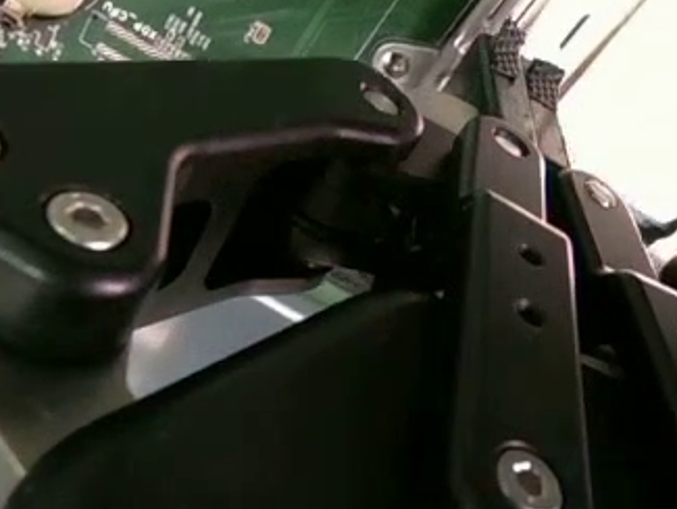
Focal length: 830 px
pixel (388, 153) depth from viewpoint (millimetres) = 114
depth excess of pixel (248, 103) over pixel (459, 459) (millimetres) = 35
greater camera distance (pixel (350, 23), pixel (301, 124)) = pixel (350, 23)
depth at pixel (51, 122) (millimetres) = 85
